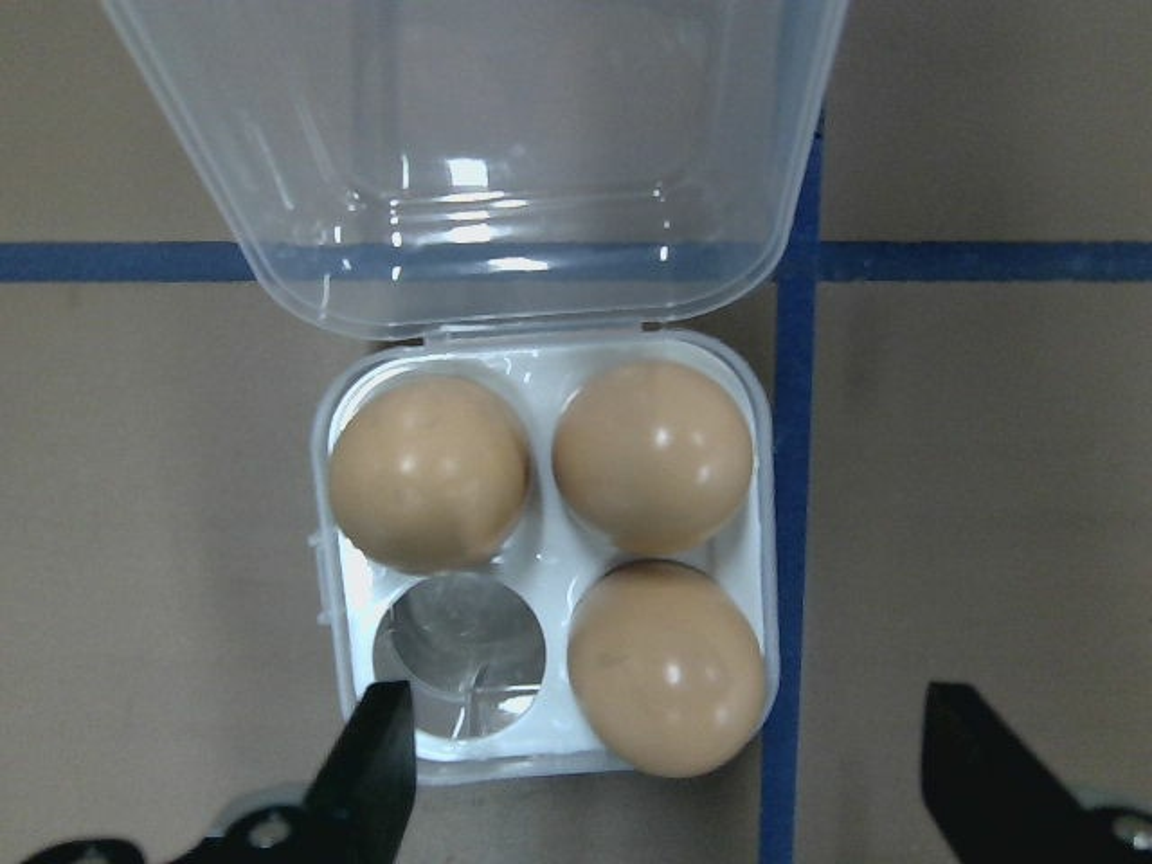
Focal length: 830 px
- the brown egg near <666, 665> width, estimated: 3.9 cm
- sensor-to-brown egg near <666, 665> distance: 16.5 cm
